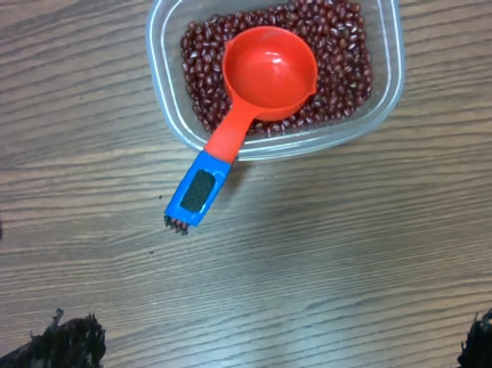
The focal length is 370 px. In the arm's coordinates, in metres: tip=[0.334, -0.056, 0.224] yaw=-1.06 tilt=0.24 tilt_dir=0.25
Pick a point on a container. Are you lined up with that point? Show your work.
Container: at (306, 140)
Spot straight below the gripper: (272, 190)
Error right in the image ≈ 0.022 m
Error up in the image ≈ 0.045 m
Image right, in the arm's axes = (cos(yaw), sin(yaw)) = (cos(-1.06), sin(-1.06)) = (0.489, -0.872)
Image up, in the arm's axes = (-sin(yaw), cos(yaw)) = (0.872, 0.489)
Move = error right * image right + error up * image up = 0.022 * (0.489, -0.872) + 0.045 * (0.872, 0.489) = (0.050, 0.003) m
New position = tip + move = (0.334, -0.056) + (0.050, 0.003) = (0.384, -0.053) m
Length of the move = sqrt(0.050^2 + 0.003^2) = 0.050 m
Lined up (within 0.02 m)? 0.050 >= 0.02, so no
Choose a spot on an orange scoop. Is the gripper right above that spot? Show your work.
Orange scoop: at (268, 64)
Spot straight below the gripper: (272, 190)
Error right in the image ≈ -0.003 m
Error up in the image ≈ 0.098 m
Image right, in the arm's axes = (cos(yaw), sin(yaw)) = (cos(-1.06), sin(-1.06)) = (0.489, -0.872)
Image up, in the arm's axes = (-sin(yaw), cos(yaw)) = (0.872, 0.489)
Move = error right * image right + error up * image up = -0.003 * (0.489, -0.872) + 0.098 * (0.872, 0.489) = (0.084, 0.051) m
New position = tip + move = (0.334, -0.056) + (0.084, 0.051) = (0.418, -0.005) m
Length of the move = sqrt(0.084^2 + 0.051^2) = 0.098 m
Lined up (within 0.02 m)? 0.098 >= 0.02, so no
